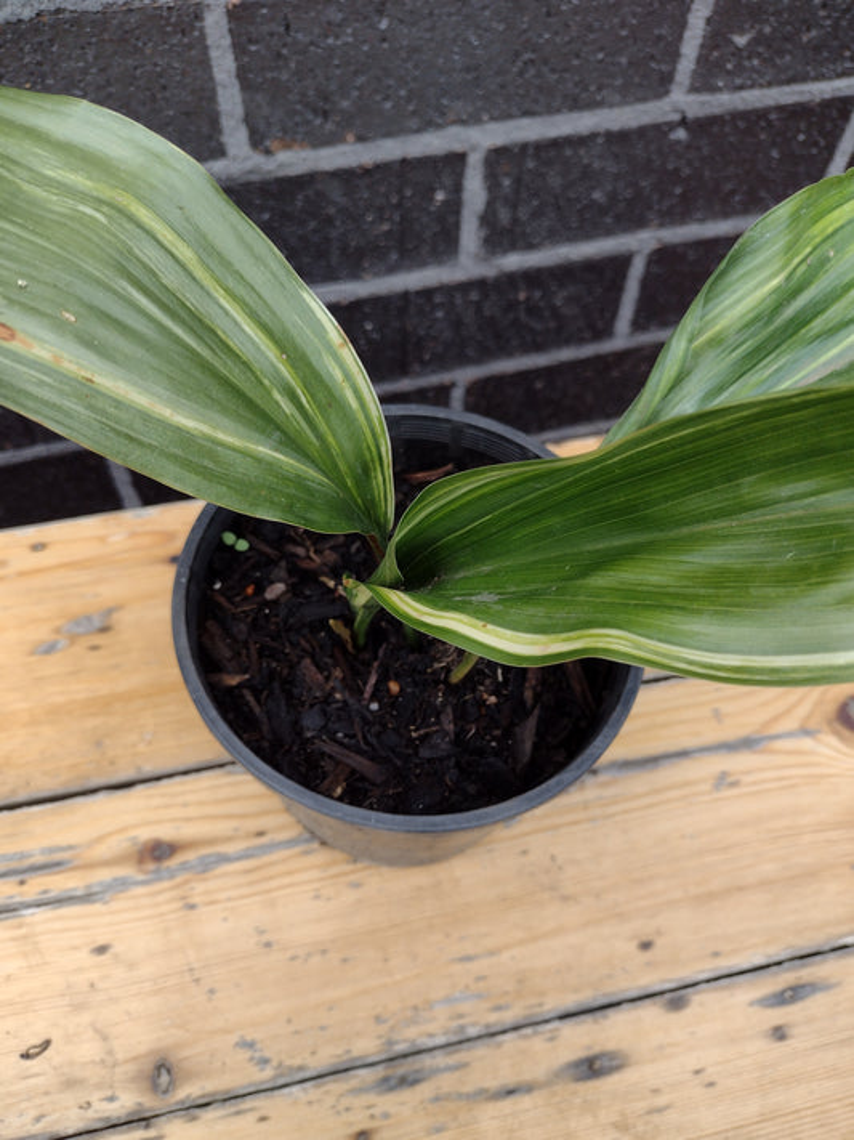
i wonder if the pot rim at <351, 812> is wider than 10 cm
A: Yes
B: No
A
I'm curious how long the dark brick at <657, 173> is.
A: 39.4 cm
B: 21.6 cm
B
Confirm or deny: the black plastic pot at <343, 816> is wider than 46 cm.
A: Yes
B: No
B
Report the depth value at the black plastic pot at <343, 816>.
A: 227.5 cm
B: 111.1 cm
C: 54.2 cm
C
distance camera the dark brick at <657, 173>
A: 41.5 cm
B: 79.9 cm
B
Distance between the pot rim at <351, 812> and the black plastic pot at <343, 816> please
0.4 cm
